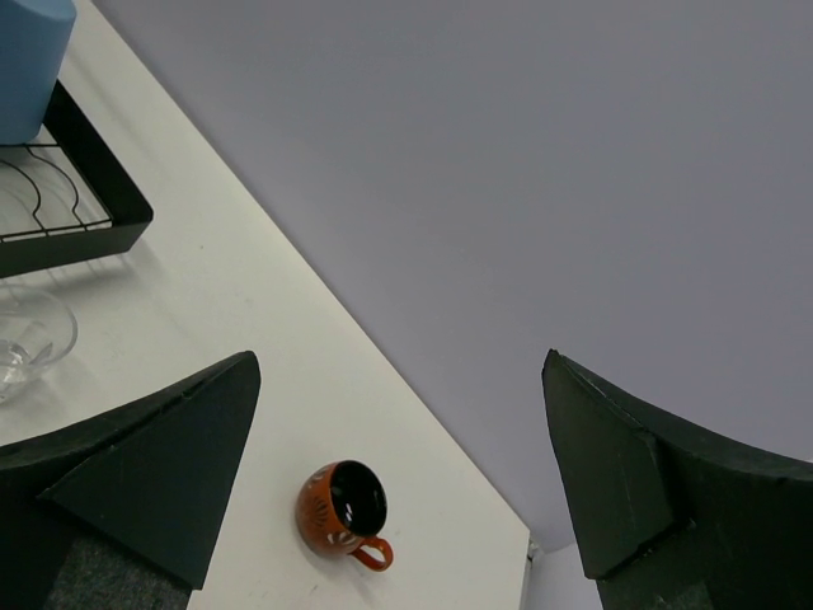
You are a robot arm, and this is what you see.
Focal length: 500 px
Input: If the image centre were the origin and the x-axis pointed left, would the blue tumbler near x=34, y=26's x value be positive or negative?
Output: Positive
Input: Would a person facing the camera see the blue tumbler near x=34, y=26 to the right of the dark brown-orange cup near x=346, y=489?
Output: Yes
